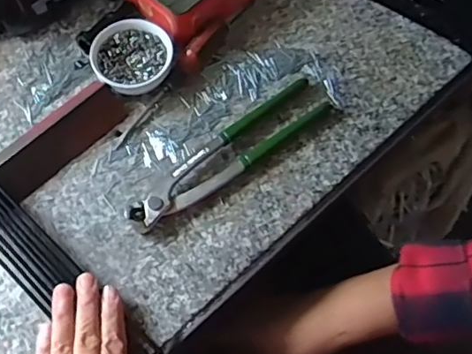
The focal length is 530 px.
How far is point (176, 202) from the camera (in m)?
0.440
